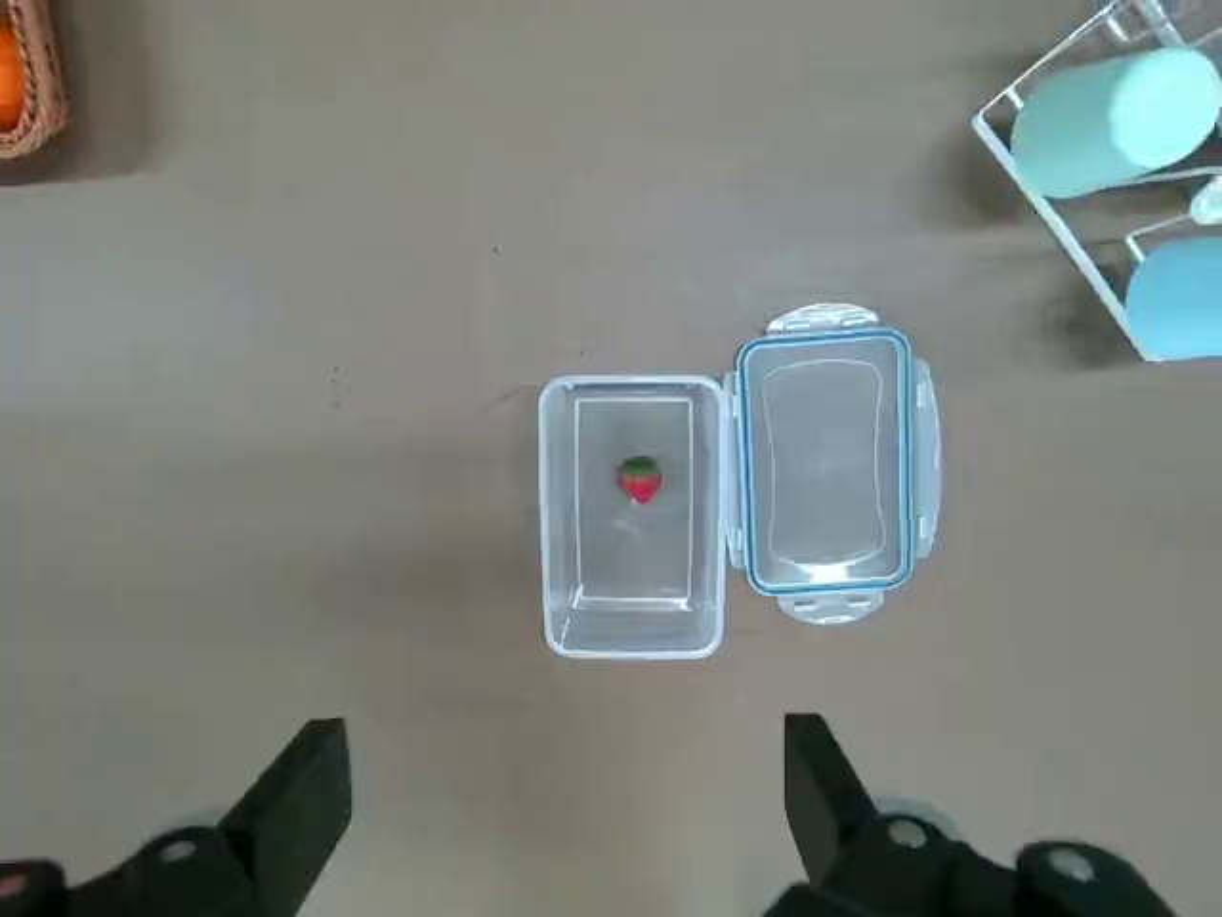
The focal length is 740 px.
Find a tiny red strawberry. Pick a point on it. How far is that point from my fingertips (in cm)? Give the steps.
Where the fingertips would meet: at (573, 721), depth ≈ 15.6 cm
Tiny red strawberry: at (640, 480), depth ≈ 55.4 cm
Ahead = object depth − fingertip depth = 55.4 − 15.6 = 39.8 cm
Right of the fingertips ≈ 2.9 cm
Down from the fingertips ≈ -4.1 cm
Straight-line distance = √(ahead² + right² + down²) = √(39.8² + 2.9² + (-4.1)²) = 40.1 cm
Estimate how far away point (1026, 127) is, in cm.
44.2
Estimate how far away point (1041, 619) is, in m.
0.583
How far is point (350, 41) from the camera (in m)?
0.533
